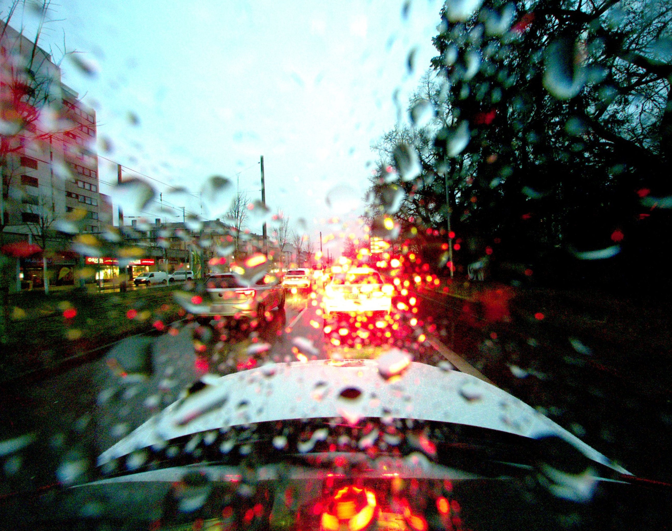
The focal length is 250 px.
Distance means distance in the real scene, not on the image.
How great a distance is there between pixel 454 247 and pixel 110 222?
80.4 metres

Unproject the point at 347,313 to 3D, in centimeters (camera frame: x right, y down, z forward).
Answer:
(17, 118, 613)

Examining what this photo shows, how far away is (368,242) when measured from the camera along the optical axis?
1715 inches

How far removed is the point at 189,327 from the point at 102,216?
254ft

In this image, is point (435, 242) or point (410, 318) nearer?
point (410, 318)

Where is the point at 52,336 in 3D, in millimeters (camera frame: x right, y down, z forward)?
(-6420, 1593, 5607)

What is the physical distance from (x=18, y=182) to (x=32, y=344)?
116 inches

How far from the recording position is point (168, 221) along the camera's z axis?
24.4 m

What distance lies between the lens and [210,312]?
619cm

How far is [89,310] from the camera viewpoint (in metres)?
9.01

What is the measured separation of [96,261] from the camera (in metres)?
38.6

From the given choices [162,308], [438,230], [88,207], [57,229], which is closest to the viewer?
[162,308]

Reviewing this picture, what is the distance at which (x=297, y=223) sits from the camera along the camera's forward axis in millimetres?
34138

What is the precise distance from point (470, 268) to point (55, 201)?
61.8 metres

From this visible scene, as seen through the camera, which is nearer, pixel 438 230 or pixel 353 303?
pixel 353 303

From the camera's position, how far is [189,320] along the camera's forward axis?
711 centimetres

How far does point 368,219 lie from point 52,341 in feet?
92.1

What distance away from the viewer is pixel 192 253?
202 ft

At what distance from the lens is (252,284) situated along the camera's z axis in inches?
261

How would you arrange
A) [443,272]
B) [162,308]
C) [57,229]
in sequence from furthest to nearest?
[57,229] → [443,272] → [162,308]

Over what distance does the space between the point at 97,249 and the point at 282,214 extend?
87.2ft

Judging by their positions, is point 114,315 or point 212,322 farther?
point 114,315

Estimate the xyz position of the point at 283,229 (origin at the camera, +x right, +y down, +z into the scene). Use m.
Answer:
(-5.48, -3.29, 23.98)
